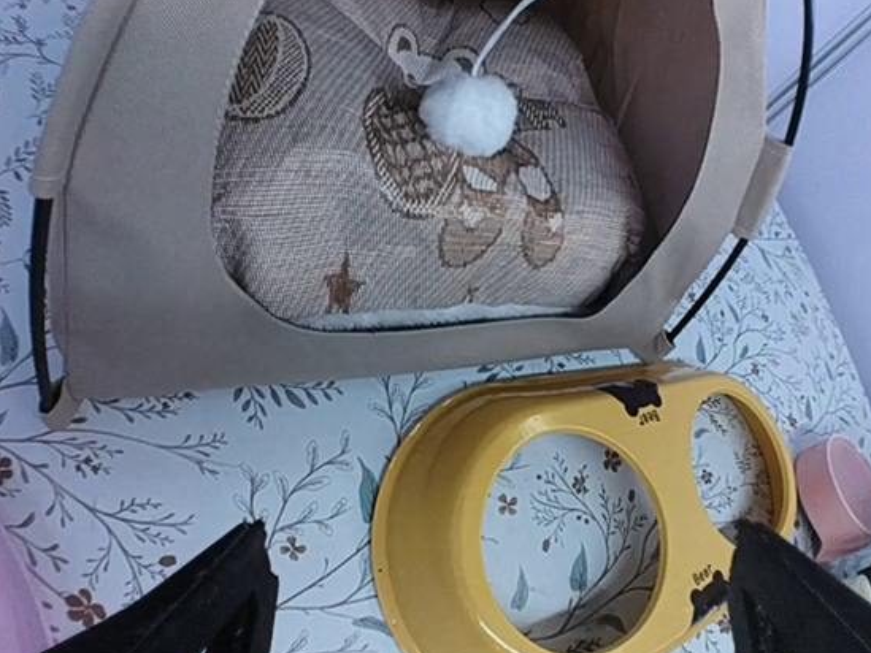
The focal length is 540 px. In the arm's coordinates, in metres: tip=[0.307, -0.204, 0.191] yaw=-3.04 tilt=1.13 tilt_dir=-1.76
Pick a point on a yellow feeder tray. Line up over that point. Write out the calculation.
Yellow feeder tray: pixel (449, 626)
Where the gripper would land: (301, 578)
Error right in the picture ≈ 0.069 m
Error up in the picture ≈ -0.017 m
Picture right, in the arm's axes = (cos(yaw), sin(yaw)) = (cos(-3.04), sin(-3.04)) = (-0.995, -0.101)
Picture up, in the arm's axes = (-sin(yaw), cos(yaw)) = (0.101, -0.995)
Move = error right × picture right + error up × picture up = 0.069 × (-0.995, -0.101) + (-0.017) × (0.101, -0.995) = (-0.070, 0.010) m
Goal = tip + move = (0.307, -0.204) + (-0.070, 0.010) = (0.237, -0.194) m
Distance to move = √((-0.070)² + 0.010²) = 0.071 m
Lined up to begin with (within 0.02 m)? 0.071 ≥ 0.02, so no
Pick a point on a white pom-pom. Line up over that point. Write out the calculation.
White pom-pom: pixel (470, 113)
Where the gripper would land: (301, 578)
Error right in the picture ≈ 0.010 m
Error up in the picture ≈ 0.188 m
Picture right, in the arm's axes = (cos(yaw), sin(yaw)) = (cos(-3.04), sin(-3.04)) = (-0.995, -0.101)
Picture up, in the arm's axes = (-sin(yaw), cos(yaw)) = (0.101, -0.995)
Move = error right × picture right + error up × picture up = 0.010 × (-0.995, -0.101) + 0.188 × (0.101, -0.995) = (0.009, -0.188) m
Goal = tip + move = (0.307, -0.204) + (0.009, -0.188) = (0.316, -0.392) m
Distance to move = √(0.009² + (-0.188)²) = 0.188 m
Lined up to begin with (within 0.02 m)? 0.188 ≥ 0.02, so no
